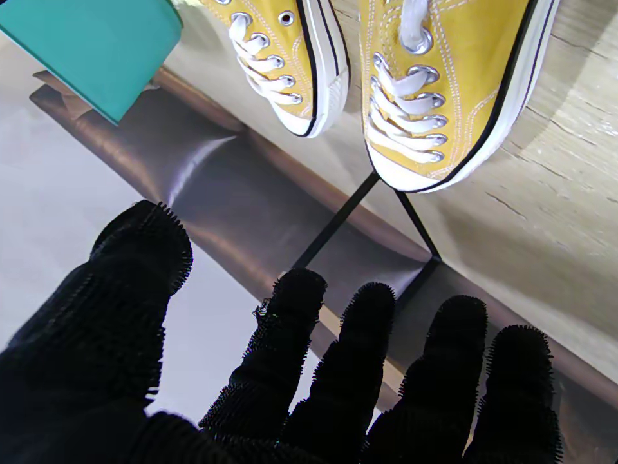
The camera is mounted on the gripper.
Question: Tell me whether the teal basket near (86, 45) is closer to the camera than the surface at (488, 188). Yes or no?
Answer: No

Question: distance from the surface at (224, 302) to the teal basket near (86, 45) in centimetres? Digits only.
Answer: 38.0

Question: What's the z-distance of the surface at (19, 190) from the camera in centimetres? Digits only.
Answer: 65.2

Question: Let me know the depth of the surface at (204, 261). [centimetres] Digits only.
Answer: 59.1

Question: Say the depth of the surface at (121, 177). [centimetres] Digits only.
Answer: 64.9

